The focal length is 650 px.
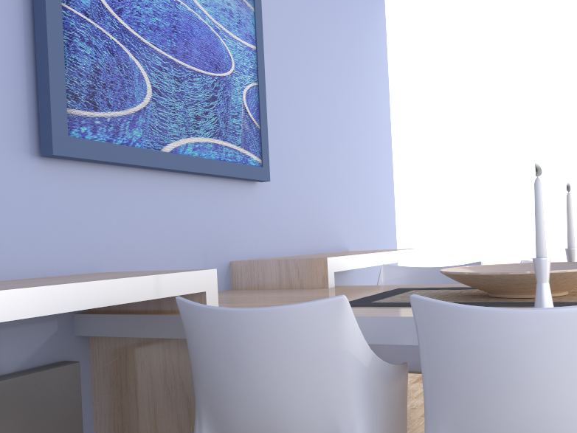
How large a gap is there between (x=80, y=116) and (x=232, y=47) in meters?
0.97

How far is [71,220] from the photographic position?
2.05 meters

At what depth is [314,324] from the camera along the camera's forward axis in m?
1.35

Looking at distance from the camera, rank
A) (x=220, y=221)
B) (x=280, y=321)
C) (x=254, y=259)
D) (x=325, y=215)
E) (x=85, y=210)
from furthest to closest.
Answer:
(x=325, y=215), (x=254, y=259), (x=220, y=221), (x=85, y=210), (x=280, y=321)

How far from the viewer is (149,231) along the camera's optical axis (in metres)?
2.37

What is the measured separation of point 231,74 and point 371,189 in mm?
1794

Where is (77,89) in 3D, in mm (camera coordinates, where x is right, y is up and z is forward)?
(-640, 385, 2025)

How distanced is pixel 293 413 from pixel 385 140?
3.47m

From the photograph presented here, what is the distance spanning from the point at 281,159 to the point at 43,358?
1.67 m

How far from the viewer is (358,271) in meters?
4.07

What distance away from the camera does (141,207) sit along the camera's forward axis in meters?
2.34

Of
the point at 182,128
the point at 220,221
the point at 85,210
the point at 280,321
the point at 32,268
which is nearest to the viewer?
the point at 280,321

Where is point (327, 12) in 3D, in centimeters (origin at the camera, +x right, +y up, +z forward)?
(23, 119, 389)

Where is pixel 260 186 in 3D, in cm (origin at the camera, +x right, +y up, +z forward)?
(-13, 14, 308)

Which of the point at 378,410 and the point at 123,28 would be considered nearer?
the point at 378,410

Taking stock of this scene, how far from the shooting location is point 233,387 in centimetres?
144

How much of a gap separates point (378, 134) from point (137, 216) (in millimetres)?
2558

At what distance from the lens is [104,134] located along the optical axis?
6.92ft

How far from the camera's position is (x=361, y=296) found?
215cm

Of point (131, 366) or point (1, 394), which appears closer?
point (1, 394)

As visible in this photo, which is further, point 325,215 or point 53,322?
point 325,215

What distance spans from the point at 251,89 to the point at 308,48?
0.82 meters

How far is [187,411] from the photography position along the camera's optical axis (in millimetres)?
1896
